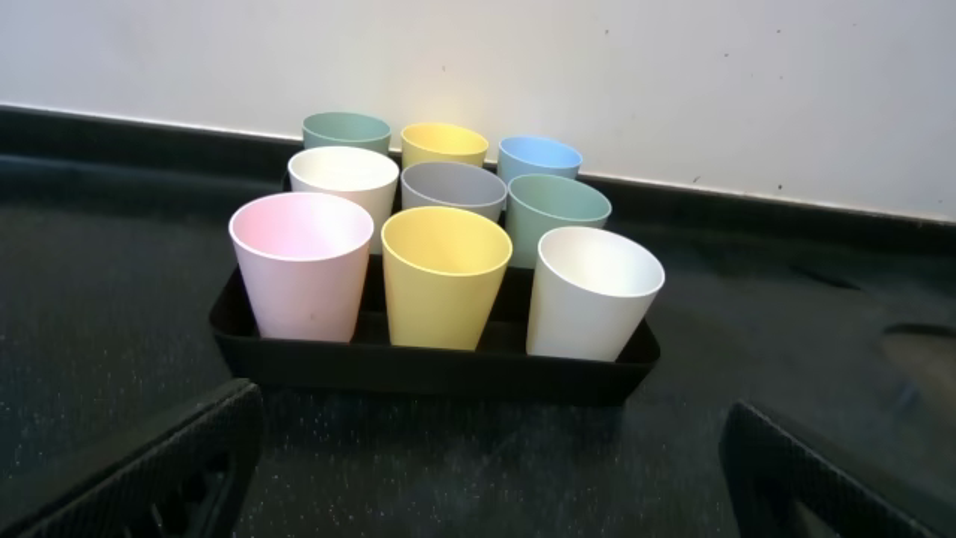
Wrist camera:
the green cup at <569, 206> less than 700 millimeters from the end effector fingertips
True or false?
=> True
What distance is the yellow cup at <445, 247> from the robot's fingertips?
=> 213 millimeters
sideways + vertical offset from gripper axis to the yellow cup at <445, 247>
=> Left 27 millimeters; down 48 millimeters
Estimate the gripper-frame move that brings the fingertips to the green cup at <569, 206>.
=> Right 61 millimeters; down 50 millimeters; forward 293 millimeters
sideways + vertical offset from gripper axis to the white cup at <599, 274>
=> Right 70 millimeters; down 64 millimeters
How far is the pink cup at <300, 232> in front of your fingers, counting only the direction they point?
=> 195 millimeters
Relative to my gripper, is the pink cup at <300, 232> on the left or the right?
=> Left
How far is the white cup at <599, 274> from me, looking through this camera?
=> 304 millimeters
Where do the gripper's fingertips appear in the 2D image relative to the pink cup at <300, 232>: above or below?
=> Below
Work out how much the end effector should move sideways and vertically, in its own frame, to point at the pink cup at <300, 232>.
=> Left 114 millimeters; down 36 millimeters
